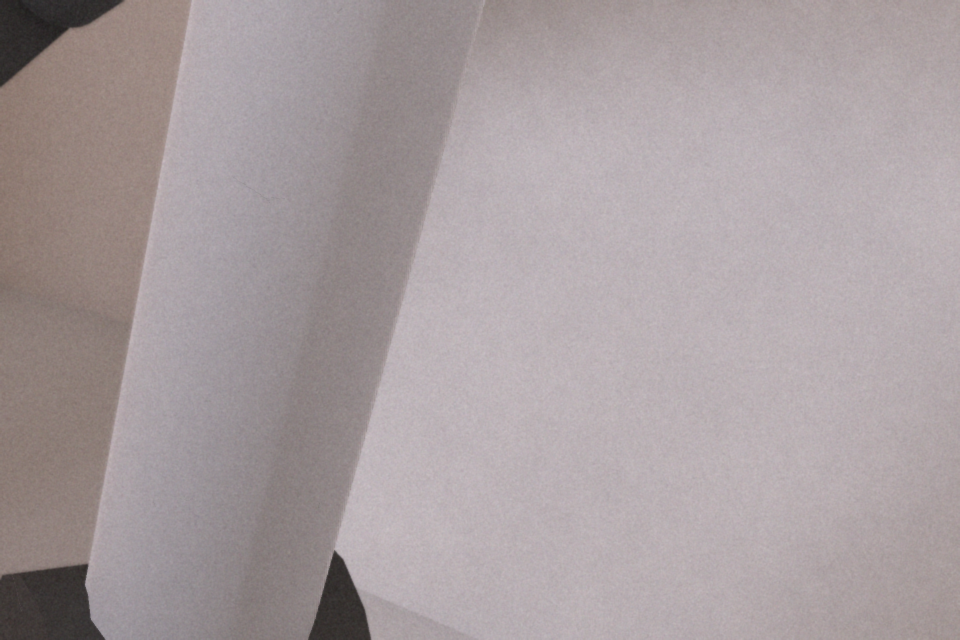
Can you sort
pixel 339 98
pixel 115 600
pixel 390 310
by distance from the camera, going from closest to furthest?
pixel 339 98, pixel 390 310, pixel 115 600

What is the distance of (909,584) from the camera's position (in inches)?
29.24

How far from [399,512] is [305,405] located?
1.299 feet

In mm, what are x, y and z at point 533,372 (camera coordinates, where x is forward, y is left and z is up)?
(824, -19, -19)

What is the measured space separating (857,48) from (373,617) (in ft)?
0.98

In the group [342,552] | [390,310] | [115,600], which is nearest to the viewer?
[390,310]

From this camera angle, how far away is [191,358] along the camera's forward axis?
48.3cm

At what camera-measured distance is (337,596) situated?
0.57m

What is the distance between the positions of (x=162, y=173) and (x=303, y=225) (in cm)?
4.0

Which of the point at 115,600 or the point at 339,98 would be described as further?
the point at 115,600

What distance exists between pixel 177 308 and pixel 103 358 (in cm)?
339.9

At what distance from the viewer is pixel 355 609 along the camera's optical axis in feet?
1.87

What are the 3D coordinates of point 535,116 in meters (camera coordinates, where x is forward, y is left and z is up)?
(0.800, -0.019, 0.070)

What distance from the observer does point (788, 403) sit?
75.8 centimetres

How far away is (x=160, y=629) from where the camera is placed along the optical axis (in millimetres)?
531

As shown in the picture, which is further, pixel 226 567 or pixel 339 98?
pixel 226 567

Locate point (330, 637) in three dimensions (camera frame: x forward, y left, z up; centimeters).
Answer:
(56.6, 3.6, -7.7)

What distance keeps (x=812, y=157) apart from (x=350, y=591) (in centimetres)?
24.0

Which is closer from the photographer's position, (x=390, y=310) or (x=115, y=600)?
(x=390, y=310)

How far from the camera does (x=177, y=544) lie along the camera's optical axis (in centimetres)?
51.4

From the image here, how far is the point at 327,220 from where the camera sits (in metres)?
0.46

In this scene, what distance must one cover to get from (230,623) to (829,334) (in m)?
0.28

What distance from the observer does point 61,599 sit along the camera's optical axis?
550mm
